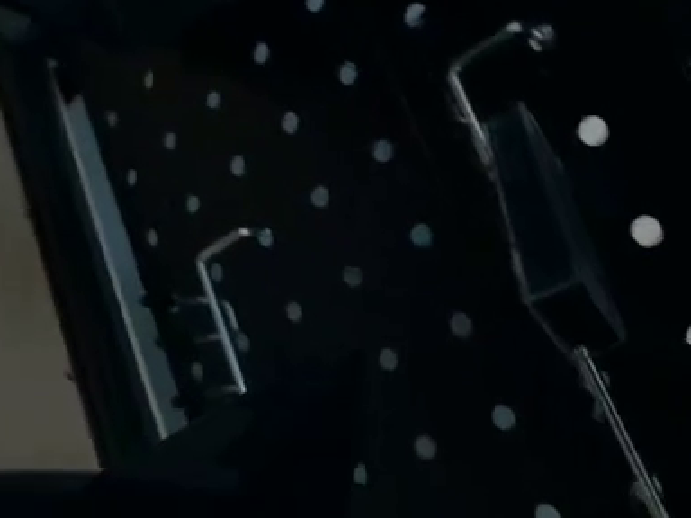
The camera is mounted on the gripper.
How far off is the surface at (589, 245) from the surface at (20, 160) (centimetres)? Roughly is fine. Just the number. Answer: 29
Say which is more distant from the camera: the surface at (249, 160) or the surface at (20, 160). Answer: surface at (20, 160)
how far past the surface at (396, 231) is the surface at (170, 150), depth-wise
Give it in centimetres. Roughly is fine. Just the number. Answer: 7
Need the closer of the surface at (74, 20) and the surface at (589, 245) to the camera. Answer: surface at (589, 245)
